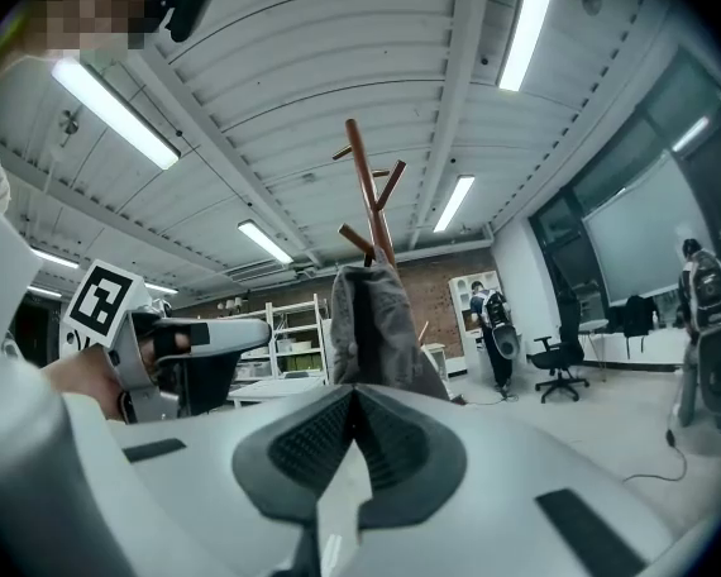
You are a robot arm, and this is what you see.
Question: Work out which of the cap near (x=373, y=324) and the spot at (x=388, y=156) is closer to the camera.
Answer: The cap near (x=373, y=324).

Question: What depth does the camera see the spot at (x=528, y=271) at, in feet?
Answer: 8.8 ft.

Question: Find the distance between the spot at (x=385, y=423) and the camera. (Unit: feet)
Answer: 0.3 ft.

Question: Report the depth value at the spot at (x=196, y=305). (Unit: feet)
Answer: 12.7 ft.

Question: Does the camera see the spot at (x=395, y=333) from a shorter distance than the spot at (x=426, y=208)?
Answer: Yes.

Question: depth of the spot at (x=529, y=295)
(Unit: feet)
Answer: 8.9 ft.

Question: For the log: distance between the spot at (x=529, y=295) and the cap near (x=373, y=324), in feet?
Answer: 12.5 ft.

